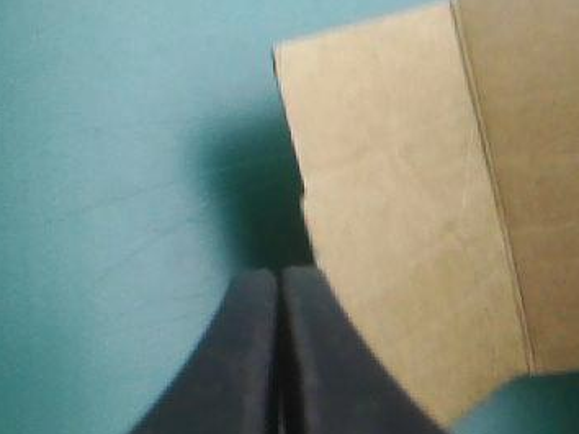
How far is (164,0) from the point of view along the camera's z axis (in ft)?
1.174

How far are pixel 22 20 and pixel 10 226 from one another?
88mm

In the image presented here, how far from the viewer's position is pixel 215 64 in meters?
0.361

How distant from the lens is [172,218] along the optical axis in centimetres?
34.4

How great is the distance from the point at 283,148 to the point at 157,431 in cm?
29.1

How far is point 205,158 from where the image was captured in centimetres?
35.3

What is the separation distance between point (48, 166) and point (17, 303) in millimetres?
56

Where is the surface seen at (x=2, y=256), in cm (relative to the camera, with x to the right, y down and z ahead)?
(-11.2, 1.5, 31.9)

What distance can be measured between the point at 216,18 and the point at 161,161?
0.073 m

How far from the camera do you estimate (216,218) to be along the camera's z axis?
13.81 inches

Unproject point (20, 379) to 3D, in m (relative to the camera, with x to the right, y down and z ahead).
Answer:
(-0.102, 0.060, 0.315)

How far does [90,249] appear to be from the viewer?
1.086 feet

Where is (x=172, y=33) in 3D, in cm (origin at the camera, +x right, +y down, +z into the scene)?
(-5.3, -8.2, 35.6)

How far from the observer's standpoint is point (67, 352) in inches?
12.70

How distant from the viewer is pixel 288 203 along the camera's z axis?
362 mm

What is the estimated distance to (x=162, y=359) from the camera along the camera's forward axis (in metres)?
0.335
